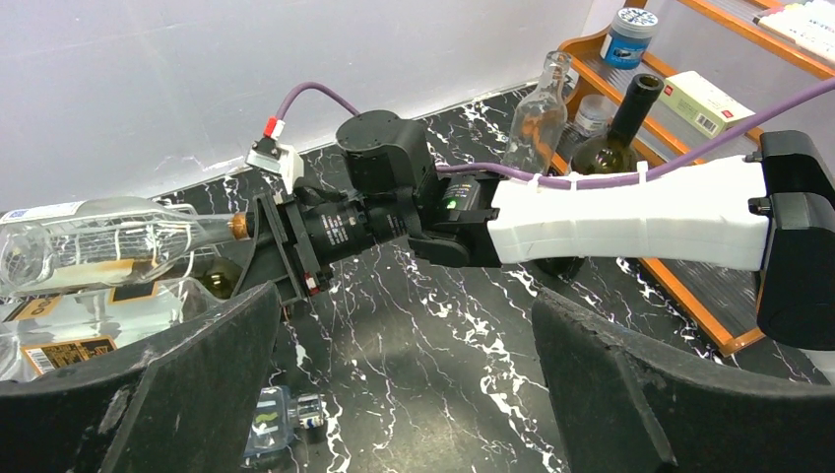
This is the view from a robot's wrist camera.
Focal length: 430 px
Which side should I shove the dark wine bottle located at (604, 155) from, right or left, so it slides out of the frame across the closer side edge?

left

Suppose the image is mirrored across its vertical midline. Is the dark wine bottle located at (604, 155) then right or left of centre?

left

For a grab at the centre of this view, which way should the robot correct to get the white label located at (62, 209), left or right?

left

